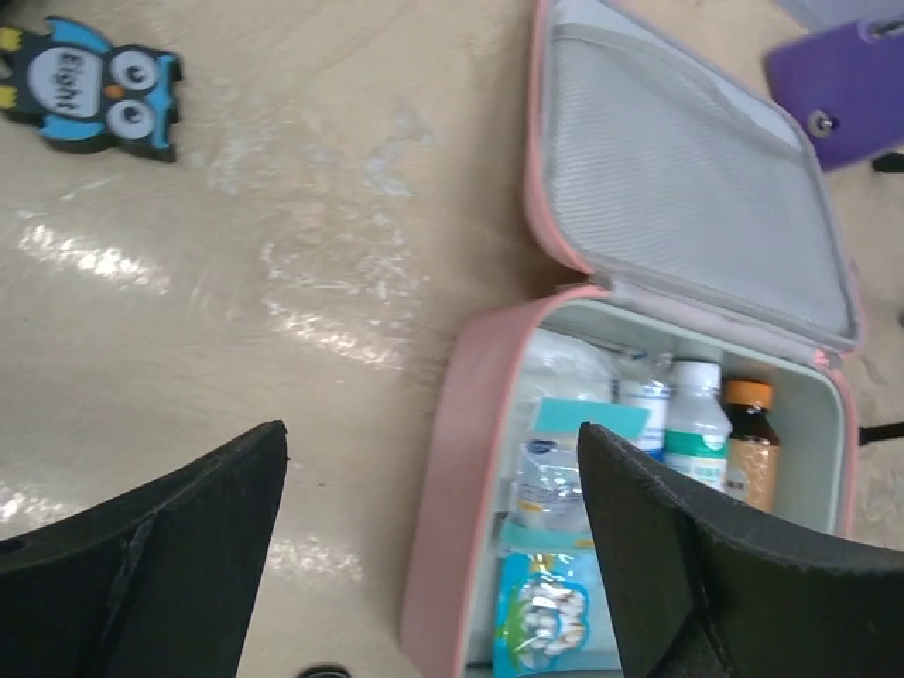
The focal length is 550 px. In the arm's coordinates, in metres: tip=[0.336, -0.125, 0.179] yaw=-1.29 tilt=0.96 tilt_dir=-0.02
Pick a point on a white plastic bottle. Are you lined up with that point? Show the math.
White plastic bottle: pixel (698, 427)
Going straight down, the gripper lands at: (323, 404)
Gap right in the image ≈ 0.222 m
Gap up in the image ≈ -0.015 m
Image right, in the arm's axes = (cos(yaw), sin(yaw)) = (cos(-1.29), sin(-1.29)) = (0.277, -0.961)
Image up, in the arm's axes = (-sin(yaw), cos(yaw)) = (0.961, 0.277)
Move = gap right · image right + gap up · image up = 0.222 · (0.277, -0.961) + (-0.015) · (0.961, 0.277) = (0.047, -0.217) m
New position = tip + move = (0.336, -0.125) + (0.047, -0.217) = (0.383, -0.342) m
Distance to move = √(0.047² + (-0.217)²) = 0.222 m
Lined up (within 0.02 m)? 0.222 ≥ 0.02, so no
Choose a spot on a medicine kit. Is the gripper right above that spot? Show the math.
Medicine kit: pixel (673, 184)
Going straight down, the gripper lands at: (323, 404)
Gap right in the image ≈ 0.194 m
Gap up in the image ≈ 0.131 m
Image right, in the arm's axes = (cos(yaw), sin(yaw)) = (cos(-1.29), sin(-1.29)) = (0.277, -0.961)
Image up, in the arm's axes = (-sin(yaw), cos(yaw)) = (0.961, 0.277)
Move = gap right · image right + gap up · image up = 0.194 · (0.277, -0.961) + 0.131 · (0.961, 0.277) = (0.180, -0.150) m
New position = tip + move = (0.336, -0.125) + (0.180, -0.150) = (0.516, -0.275) m
Distance to move = √(0.180² + (-0.150)²) = 0.234 m
Lined up (within 0.02 m)? 0.234 ≥ 0.02, so no
